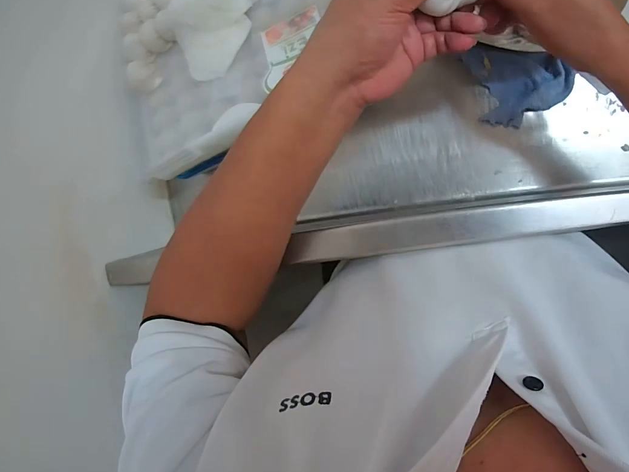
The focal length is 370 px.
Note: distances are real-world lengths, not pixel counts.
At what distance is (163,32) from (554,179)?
1.699 feet

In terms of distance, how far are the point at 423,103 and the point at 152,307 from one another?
360 mm

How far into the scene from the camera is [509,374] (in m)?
0.158

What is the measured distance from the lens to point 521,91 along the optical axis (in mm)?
359

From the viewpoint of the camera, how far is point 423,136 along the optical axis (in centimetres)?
41.5

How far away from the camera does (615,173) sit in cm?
33.9

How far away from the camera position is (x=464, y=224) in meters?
0.269

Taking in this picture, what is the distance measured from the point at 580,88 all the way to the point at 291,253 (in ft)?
1.291

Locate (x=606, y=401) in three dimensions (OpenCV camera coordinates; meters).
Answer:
(0.130, 0.079, 0.119)

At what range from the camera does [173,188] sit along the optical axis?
545 mm

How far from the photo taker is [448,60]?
38.9cm

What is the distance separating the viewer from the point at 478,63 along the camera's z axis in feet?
1.234

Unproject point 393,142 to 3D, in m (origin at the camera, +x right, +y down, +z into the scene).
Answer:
(0.092, -0.112, 0.428)

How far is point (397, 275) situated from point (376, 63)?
0.152m

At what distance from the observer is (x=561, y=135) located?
35.7 cm

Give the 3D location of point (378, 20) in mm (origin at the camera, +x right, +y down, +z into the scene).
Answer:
(32, -131, 197)
